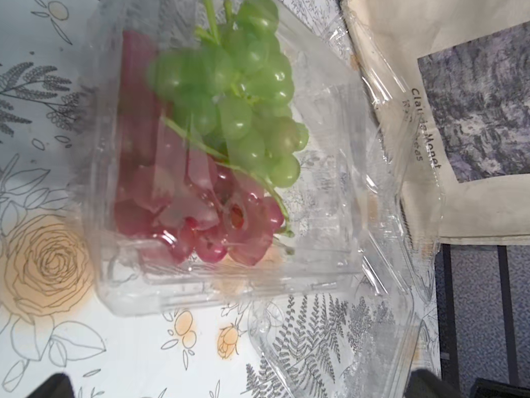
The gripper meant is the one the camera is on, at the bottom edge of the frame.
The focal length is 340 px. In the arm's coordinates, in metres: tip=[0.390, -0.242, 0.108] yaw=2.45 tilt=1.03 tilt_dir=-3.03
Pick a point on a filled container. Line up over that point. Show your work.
Filled container: at (134, 295)
Where the gripper would land: (87, 342)
Gap right in the image ~ 0.021 m
Gap up in the image ~ 0.017 m
Image right, in the arm's axes = (cos(yaw), sin(yaw)) = (cos(2.45), sin(2.45)) = (-0.770, 0.638)
Image up, in the arm's axes = (-sin(yaw), cos(yaw)) = (-0.638, -0.770)
Move = gap right * image right + gap up * image up = 0.021 * (-0.770, 0.638) + 0.017 * (-0.638, -0.770) = (-0.027, 0.000) m
Goal = tip + move = (0.390, -0.242) + (-0.027, 0.000) = (0.363, -0.242) m
Distance to move = sqrt((-0.027)**2 + 0.000**2) = 0.027 m
Lined up to begin with (within 0.02 m)? 0.027 >= 0.02, so no
